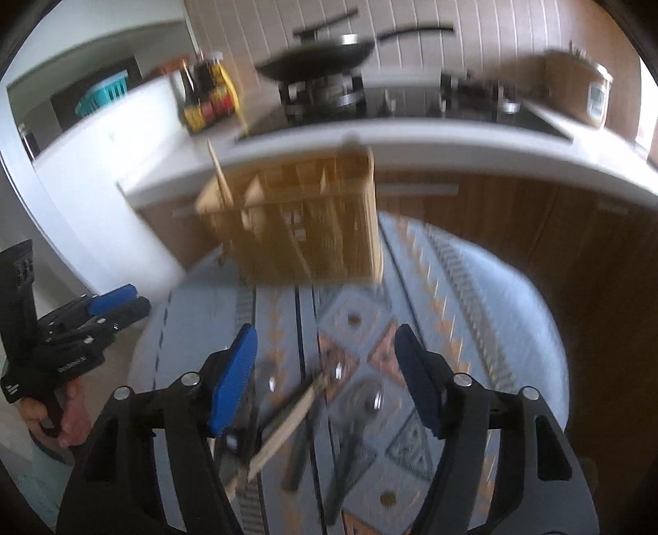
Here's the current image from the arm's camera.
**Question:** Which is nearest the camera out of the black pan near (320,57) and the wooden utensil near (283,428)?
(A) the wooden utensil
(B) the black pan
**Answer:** A

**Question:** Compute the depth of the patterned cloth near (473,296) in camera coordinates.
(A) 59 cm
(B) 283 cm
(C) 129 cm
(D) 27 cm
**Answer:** D

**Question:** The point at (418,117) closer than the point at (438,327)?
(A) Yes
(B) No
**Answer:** B

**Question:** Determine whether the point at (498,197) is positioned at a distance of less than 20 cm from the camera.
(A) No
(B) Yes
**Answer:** A

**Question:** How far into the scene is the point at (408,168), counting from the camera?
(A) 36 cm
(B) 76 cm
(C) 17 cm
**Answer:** A

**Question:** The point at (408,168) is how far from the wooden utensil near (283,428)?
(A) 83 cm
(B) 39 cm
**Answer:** B

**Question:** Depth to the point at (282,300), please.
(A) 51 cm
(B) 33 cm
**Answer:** B

